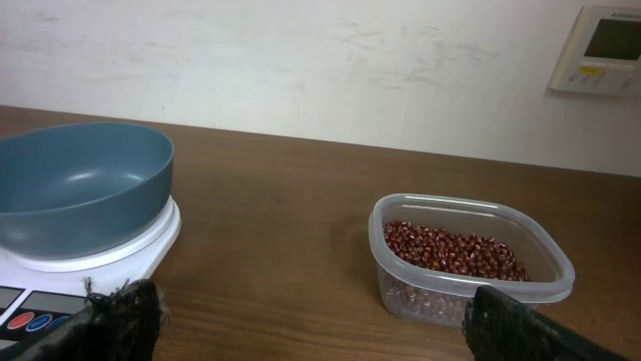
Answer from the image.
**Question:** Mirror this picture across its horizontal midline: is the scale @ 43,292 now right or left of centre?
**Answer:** left

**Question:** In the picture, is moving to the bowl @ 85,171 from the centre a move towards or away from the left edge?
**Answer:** towards

